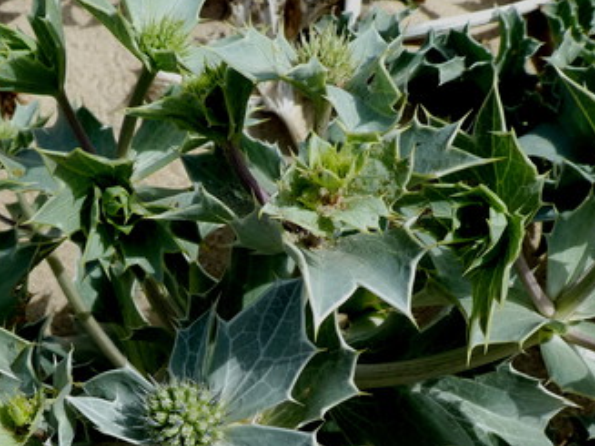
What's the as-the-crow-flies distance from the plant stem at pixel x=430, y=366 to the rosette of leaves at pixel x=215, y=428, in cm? About 6.7 cm.
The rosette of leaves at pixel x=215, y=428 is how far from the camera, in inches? Looks like 11.8 in.
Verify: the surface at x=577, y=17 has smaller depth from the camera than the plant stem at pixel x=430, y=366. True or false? False.
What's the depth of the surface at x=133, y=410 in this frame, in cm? About 31.0 cm from the camera.
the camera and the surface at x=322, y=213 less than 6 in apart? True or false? False.
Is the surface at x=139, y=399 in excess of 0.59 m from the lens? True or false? False.
